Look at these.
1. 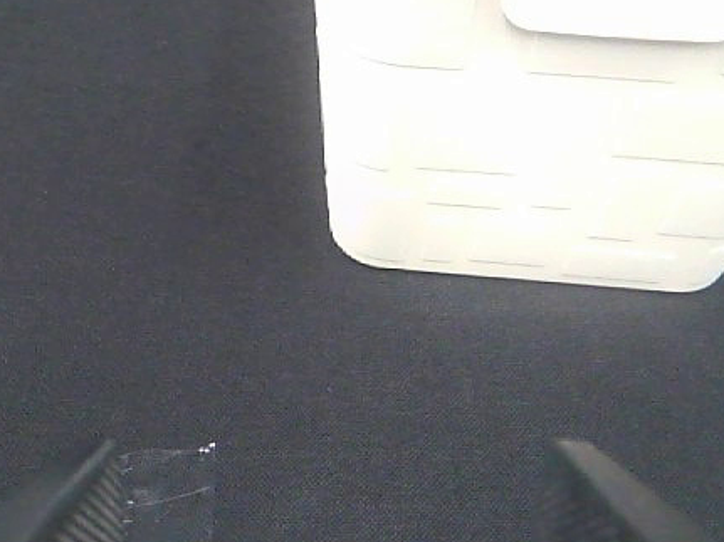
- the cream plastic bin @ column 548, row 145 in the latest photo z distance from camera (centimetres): 35.5
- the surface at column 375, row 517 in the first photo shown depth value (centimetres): 36.7
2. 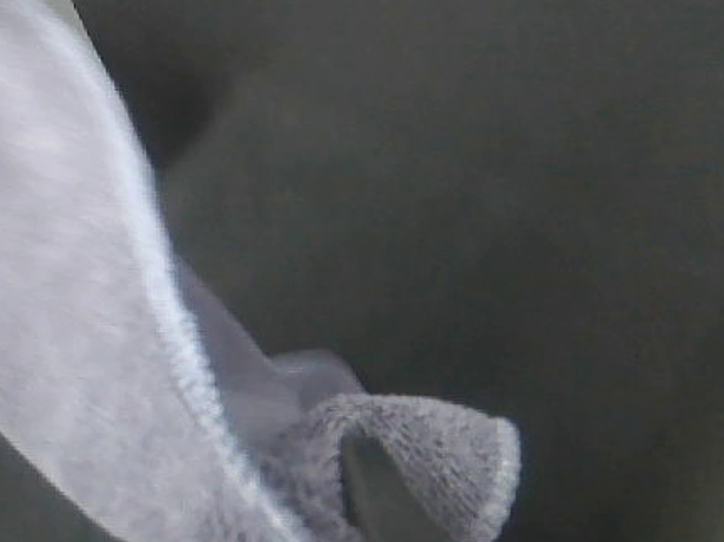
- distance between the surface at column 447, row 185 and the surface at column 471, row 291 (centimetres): 9.4
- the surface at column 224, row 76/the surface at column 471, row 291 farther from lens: surface at column 224, row 76
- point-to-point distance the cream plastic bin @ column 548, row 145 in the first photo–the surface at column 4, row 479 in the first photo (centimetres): 27.7
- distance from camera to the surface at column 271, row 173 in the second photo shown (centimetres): 68.0
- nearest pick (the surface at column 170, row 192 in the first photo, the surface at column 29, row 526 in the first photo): surface at column 29, row 526 in the first photo
